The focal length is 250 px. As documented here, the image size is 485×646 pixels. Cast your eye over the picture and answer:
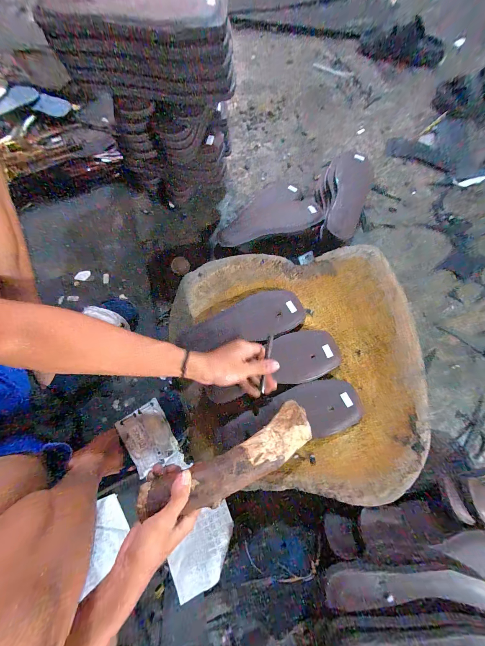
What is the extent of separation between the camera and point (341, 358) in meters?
0.474

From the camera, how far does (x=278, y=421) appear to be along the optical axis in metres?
0.390

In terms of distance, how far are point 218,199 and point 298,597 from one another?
2.726 feet

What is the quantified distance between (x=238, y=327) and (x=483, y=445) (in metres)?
0.560

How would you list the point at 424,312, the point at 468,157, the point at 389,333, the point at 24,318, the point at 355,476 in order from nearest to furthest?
the point at 24,318, the point at 355,476, the point at 389,333, the point at 424,312, the point at 468,157

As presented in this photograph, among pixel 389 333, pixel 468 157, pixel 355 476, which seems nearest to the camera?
pixel 355 476

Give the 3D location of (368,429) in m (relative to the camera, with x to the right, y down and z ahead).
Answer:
(0.220, 0.187, 0.436)

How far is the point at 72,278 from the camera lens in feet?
1.890

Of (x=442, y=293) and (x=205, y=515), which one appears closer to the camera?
(x=205, y=515)

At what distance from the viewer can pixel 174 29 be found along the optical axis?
0.332 meters

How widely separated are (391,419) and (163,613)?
492 millimetres

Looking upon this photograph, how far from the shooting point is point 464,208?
0.671 meters

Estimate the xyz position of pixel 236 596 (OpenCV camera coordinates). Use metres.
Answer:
(-0.010, 0.465, 0.425)

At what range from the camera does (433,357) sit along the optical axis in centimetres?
55.6

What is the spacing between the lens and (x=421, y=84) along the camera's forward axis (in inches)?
31.40

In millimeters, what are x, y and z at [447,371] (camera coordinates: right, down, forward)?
(450, 106, 549)

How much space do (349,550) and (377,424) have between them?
203mm

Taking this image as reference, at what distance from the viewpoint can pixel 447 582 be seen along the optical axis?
341mm

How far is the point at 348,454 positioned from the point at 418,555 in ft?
0.492

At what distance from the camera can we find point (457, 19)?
904mm

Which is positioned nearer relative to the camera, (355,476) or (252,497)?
(355,476)

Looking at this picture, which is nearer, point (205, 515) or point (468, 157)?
point (205, 515)

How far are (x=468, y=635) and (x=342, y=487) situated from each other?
19.3 cm
